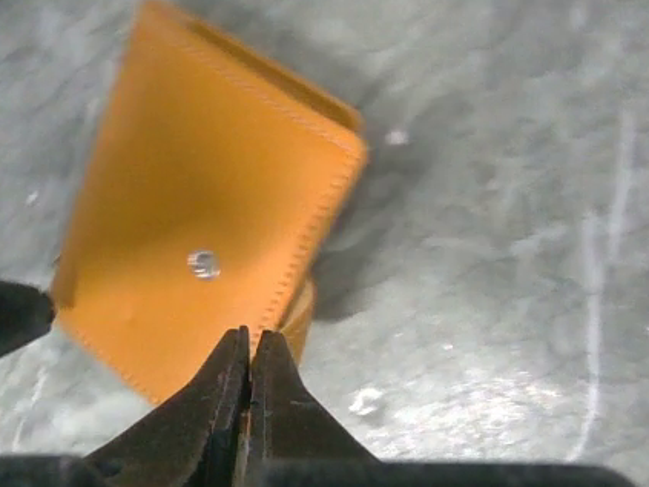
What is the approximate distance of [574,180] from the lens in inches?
6.06

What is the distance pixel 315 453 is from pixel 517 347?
0.101 m

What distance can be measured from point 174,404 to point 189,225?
0.290ft

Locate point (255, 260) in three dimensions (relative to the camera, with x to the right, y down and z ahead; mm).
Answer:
(-18, 4, 172)

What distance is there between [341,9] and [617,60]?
65 millimetres

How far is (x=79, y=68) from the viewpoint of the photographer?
0.207 m

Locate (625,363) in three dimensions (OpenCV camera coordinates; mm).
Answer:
(69, 28, 158)

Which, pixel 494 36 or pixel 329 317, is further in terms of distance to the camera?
pixel 329 317

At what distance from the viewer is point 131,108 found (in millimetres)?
181

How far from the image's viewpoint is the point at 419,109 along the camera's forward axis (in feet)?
0.542

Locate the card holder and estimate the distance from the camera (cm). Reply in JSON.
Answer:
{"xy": [217, 202], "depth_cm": 17.4}

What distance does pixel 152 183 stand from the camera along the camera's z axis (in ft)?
0.598

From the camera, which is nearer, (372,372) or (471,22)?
(471,22)

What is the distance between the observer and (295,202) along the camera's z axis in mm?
165

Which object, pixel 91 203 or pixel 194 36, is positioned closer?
pixel 194 36

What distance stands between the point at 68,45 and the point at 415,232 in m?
0.125

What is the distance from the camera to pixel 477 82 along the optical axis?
0.158 meters

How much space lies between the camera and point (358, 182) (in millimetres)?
176
